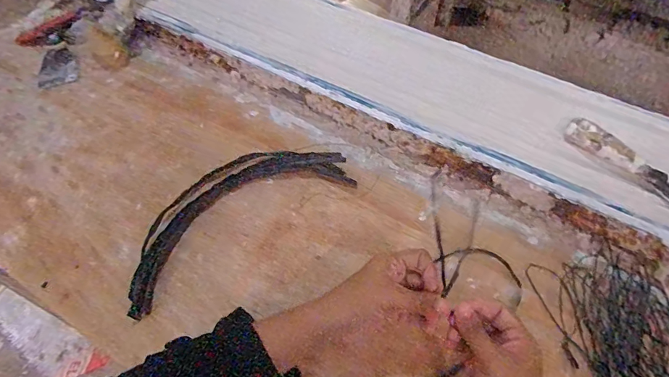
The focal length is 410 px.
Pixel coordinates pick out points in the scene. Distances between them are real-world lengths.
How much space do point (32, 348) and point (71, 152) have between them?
3.172 feet

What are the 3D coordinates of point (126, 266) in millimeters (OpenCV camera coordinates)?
(-229, 86, 452)

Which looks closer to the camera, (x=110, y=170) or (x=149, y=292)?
(x=149, y=292)

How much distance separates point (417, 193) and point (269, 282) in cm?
21.4

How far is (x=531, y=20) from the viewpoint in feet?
6.779

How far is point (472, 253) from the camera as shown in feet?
1.518

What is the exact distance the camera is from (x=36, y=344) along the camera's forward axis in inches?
46.63

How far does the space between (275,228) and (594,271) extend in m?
0.365

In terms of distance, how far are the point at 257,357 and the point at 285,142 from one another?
11.27 inches

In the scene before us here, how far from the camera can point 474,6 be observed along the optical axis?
82.57 inches

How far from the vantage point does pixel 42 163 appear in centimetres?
53.8

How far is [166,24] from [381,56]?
353 millimetres

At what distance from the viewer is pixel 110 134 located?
567 mm

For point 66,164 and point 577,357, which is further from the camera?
point 66,164

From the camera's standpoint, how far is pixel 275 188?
20.62 inches

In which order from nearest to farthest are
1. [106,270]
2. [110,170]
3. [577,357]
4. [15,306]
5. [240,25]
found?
[577,357], [106,270], [110,170], [240,25], [15,306]

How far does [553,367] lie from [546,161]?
1.213 ft

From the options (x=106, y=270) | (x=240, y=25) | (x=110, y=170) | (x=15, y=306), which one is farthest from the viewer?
(x=15, y=306)

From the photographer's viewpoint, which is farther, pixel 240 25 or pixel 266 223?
pixel 240 25

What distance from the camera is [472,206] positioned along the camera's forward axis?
0.501m

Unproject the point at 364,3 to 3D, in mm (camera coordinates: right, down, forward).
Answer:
(180, -1090, 2430)

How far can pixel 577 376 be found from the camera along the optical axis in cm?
39.0

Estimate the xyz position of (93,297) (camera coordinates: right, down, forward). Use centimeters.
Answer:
(-25.8, 11.7, 43.9)
